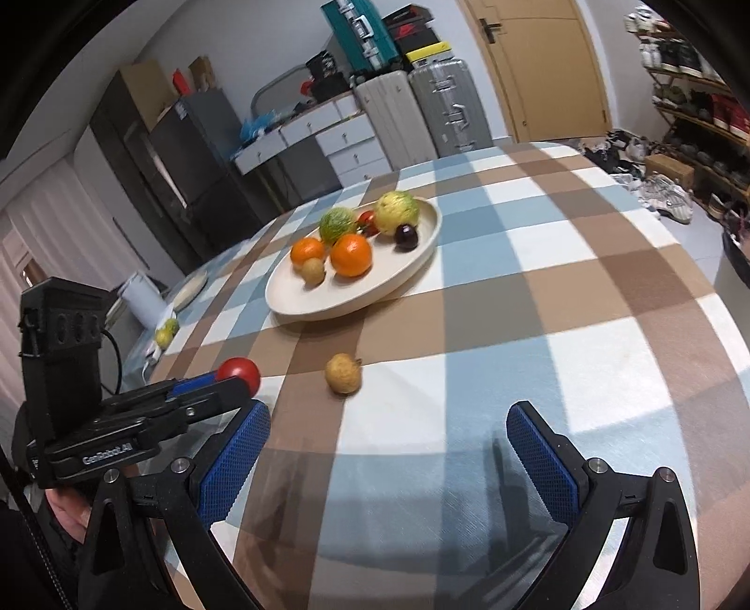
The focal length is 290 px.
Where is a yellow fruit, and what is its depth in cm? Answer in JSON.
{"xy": [342, 369], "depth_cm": 17.5}
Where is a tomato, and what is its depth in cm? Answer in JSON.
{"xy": [235, 367], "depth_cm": 17.0}
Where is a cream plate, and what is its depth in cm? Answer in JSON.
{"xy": [290, 299], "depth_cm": 29.4}
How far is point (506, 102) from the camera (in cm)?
151.5
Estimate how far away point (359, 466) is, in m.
0.149
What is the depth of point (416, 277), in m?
0.249
